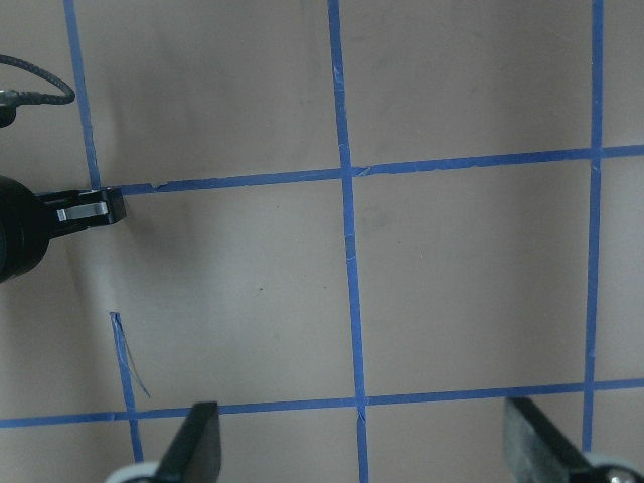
What distance separates the point at (375, 185) from the camera (m)? Reply in plain English. Answer: Around 0.454 m.
How far is it from the point at (93, 285) over to the point at (515, 65) (m)? Reply in plain English. Answer: 0.465 m or so.
Distance from camera to the point at (132, 66): does it exceed 0.35 m? True or false? Answer: True
